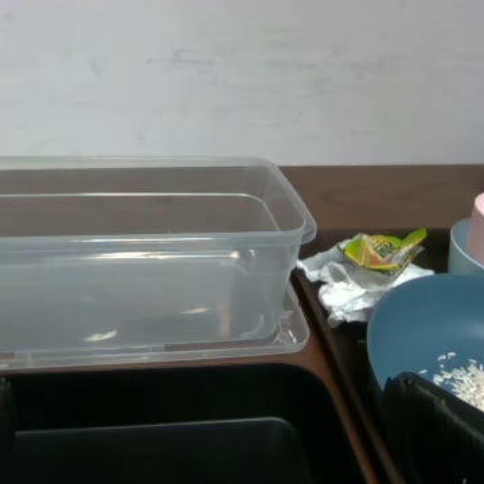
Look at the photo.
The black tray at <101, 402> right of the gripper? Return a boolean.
false
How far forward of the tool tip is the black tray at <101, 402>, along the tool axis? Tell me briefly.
Still 11.8 cm.
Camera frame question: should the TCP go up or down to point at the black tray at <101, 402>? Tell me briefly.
Needs to go down.
